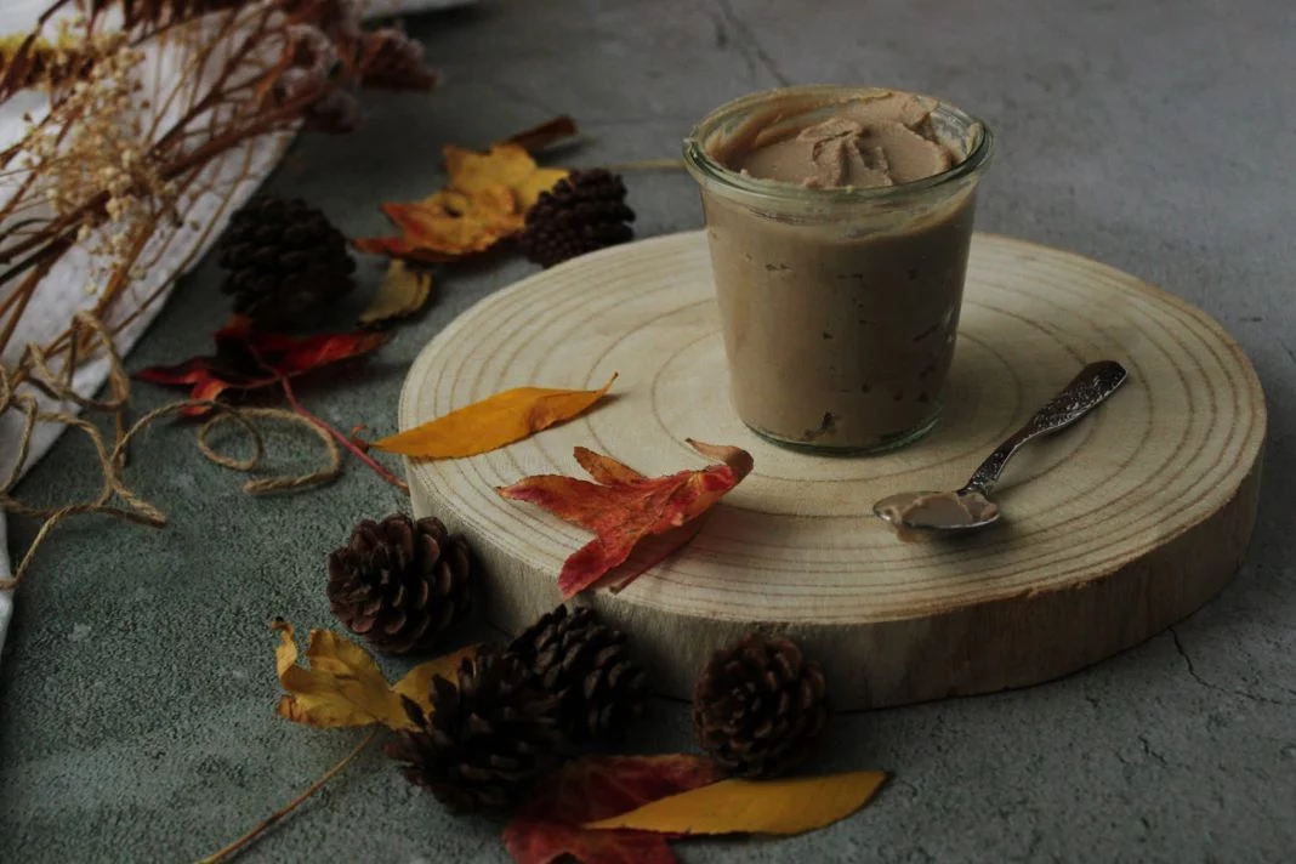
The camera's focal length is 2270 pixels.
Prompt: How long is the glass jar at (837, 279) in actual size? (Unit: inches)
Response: 3.8

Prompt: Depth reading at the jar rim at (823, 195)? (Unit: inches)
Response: 22.5

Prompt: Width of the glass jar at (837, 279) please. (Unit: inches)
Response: 2.6

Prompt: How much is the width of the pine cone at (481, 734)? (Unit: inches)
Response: 1.5

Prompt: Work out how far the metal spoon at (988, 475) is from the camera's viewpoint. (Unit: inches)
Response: 23.6

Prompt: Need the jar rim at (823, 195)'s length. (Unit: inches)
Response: 3.1

